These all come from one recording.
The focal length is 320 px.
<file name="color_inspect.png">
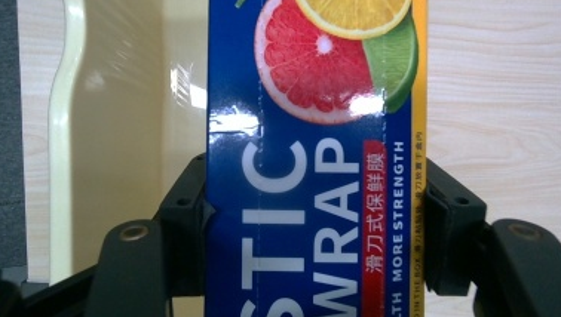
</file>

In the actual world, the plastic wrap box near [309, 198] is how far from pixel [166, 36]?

265 millimetres

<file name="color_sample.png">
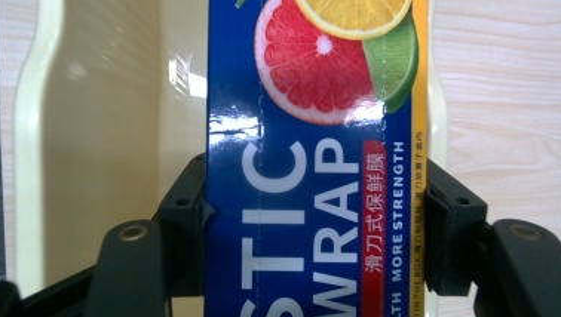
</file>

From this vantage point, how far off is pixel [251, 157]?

78 millimetres

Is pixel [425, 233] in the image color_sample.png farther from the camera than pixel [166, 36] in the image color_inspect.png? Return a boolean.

false

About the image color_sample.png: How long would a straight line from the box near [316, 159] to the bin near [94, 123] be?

127 millimetres

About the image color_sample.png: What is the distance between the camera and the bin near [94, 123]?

155 millimetres

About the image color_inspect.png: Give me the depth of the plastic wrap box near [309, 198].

78 millimetres

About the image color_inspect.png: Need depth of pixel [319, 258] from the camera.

78 millimetres

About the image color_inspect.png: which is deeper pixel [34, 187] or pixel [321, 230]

pixel [34, 187]

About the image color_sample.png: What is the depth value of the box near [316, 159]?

79 millimetres

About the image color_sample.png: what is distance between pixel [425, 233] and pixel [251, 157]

47 millimetres

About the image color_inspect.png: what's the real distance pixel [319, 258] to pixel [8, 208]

1106 millimetres

